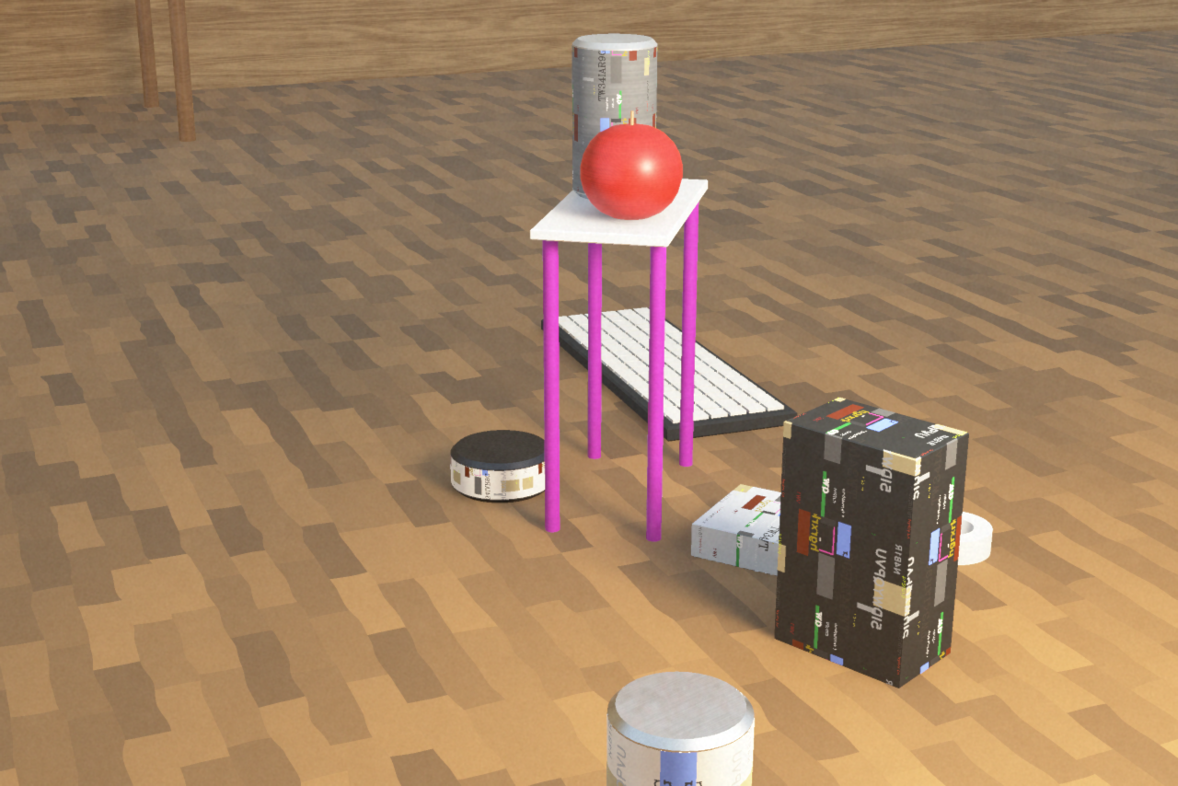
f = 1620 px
wondering how long the box located at 870,538 is
Report lengths in centimeters. Roughly is fine. Number only.
Answer:
17
How broad is the box located at 870,538, in centimeters? Roughly is fine. Number only.
Answer:
12
When you look at this photo, can you tell me which of the two, the box located at 870,538 or the can located at 499,466, is positioned farther away from the camera that took it?
Answer:
can
Along the viewing direction, how far away is the keyboard located at 714,385, in centimeters? Roughly is fine. Number only.
Answer:
156
